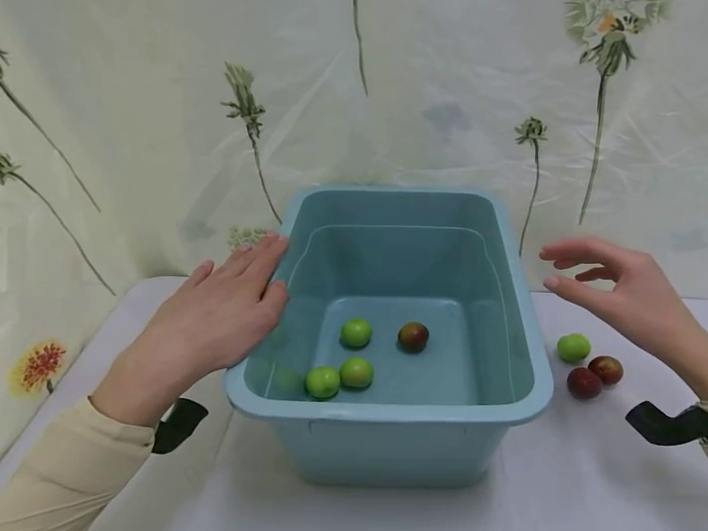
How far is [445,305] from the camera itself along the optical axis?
616 millimetres

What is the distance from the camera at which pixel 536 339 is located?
0.36 m

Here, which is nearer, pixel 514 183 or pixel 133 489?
pixel 133 489

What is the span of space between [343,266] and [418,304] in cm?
11.0

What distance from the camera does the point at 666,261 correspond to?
22.83 inches

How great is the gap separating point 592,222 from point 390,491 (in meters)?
0.39

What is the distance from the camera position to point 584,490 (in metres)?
0.42

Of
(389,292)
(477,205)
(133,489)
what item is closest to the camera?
(133,489)

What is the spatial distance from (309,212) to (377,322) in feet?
0.58

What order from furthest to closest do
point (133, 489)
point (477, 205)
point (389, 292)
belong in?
point (389, 292)
point (477, 205)
point (133, 489)

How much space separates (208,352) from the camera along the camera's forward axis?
1.102 ft

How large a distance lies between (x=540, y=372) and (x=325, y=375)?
0.786ft

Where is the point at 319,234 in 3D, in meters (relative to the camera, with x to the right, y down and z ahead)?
(-0.040, -0.040, 0.592)

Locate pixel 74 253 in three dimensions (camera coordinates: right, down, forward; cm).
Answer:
(-31.1, -1.4, 58.7)

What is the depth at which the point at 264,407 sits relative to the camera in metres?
0.33

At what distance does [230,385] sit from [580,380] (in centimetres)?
35.7

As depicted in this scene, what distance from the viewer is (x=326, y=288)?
0.62 m

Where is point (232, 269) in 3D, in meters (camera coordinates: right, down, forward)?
(-0.101, 0.004, 0.425)

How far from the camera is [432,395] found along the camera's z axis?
1.662ft

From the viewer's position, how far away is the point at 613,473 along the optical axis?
429 millimetres

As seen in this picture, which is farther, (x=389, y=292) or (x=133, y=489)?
(x=389, y=292)

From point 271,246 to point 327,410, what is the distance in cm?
19.0

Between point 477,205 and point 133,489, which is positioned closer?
point 133,489
